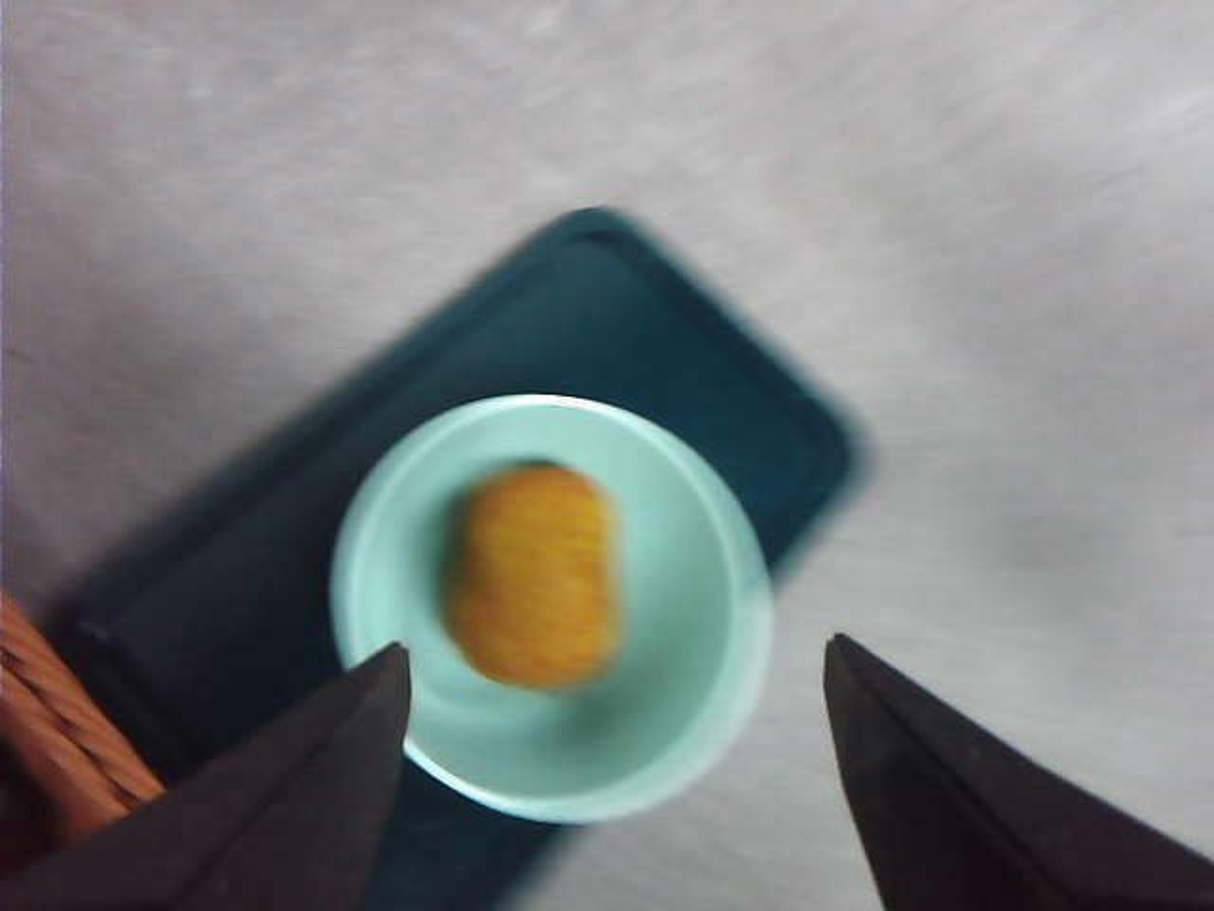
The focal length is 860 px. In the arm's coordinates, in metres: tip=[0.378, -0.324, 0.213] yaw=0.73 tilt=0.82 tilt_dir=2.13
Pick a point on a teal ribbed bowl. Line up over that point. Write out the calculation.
Teal ribbed bowl: pixel (685, 741)
Where the gripper would land: (531, 783)
Error right in the picture ≈ 0.042 m
Error up in the picture ≈ 0.008 m
Picture right, in the arm's axes = (cos(yaw), sin(yaw)) = (cos(0.73), sin(0.73)) = (0.745, 0.667)
Picture up, in the arm's axes = (-sin(yaw), cos(yaw)) = (-0.667, 0.745)
Move = error right × picture right + error up × picture up = 0.042 × (0.745, 0.667) + 0.008 × (-0.667, 0.745) = (0.026, 0.034) m
Goal = tip + move = (0.378, -0.324) + (0.026, 0.034) = (0.404, -0.290) m
Distance to move = √(0.026² + 0.034²) = 0.043 m
Lined up before the move (within 0.02 m)? 0.043 ≥ 0.02, so no
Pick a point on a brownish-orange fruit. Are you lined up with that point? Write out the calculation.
Brownish-orange fruit: pixel (532, 572)
Where the gripper would land: (531, 783)
Error right in the picture ≈ -0.006 m
Error up in the picture ≈ 0.056 m
Picture right, in the arm's axes = (cos(yaw), sin(yaw)) = (cos(0.73), sin(0.73)) = (0.745, 0.667)
Picture up, in the arm's axes = (-sin(yaw), cos(yaw)) = (-0.667, 0.745)
Move = error right × picture right + error up × picture up = -0.006 × (0.745, 0.667) + 0.056 × (-0.667, 0.745) = (-0.042, 0.038) m
Goal = tip + move = (0.378, -0.324) + (-0.042, 0.038) = (0.336, -0.286) m
Distance to move = √((-0.042)² + 0.038²) = 0.057 m
Lined up (within 0.02 m)? 0.057 ≥ 0.02, so no
